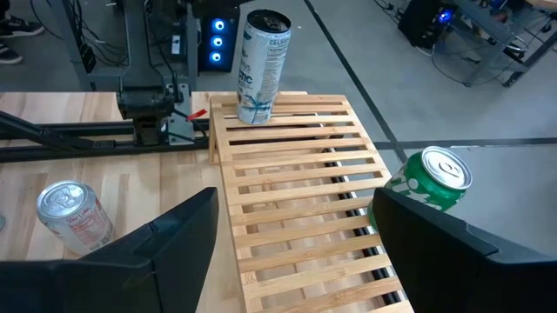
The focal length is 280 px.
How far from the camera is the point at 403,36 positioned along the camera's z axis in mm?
3341

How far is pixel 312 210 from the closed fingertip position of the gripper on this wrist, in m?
0.265

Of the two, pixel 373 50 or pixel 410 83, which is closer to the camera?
pixel 410 83

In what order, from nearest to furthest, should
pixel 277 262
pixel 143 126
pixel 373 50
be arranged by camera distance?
pixel 277 262 < pixel 143 126 < pixel 373 50

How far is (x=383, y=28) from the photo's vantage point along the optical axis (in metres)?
3.369

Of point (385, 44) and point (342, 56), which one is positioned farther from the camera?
point (385, 44)

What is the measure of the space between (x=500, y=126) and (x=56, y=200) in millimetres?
3158

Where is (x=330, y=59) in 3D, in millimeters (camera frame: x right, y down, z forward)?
(499, -890, 2661)

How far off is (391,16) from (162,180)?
4016 millimetres

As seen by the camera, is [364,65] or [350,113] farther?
[364,65]

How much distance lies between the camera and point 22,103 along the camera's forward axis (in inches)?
22.86

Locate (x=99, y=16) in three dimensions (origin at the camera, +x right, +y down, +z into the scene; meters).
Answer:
(-1.020, -0.788, 1.610)

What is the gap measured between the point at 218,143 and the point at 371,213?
22.9 cm

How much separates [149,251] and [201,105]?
2.106 ft

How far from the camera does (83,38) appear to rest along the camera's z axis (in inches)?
56.17

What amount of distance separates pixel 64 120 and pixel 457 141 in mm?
2509

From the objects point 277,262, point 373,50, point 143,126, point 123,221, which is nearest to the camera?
point 277,262

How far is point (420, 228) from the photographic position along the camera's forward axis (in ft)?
0.255

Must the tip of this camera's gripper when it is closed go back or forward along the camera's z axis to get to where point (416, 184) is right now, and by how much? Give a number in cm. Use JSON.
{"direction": "forward", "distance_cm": 18.0}

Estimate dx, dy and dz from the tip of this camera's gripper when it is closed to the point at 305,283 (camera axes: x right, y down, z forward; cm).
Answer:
(2.0, 12.2, 19.7)

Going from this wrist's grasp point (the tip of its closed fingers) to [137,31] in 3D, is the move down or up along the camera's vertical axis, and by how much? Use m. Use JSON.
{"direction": "up", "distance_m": 0.213}

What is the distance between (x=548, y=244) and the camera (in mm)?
1741

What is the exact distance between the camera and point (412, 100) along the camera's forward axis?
249.5 centimetres

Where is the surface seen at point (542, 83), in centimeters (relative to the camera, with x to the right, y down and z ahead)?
(307.3, -82.1, 324.4)

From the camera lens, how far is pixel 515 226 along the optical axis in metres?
1.790

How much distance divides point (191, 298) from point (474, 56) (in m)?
3.920

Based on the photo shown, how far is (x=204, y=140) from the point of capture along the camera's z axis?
0.599 meters
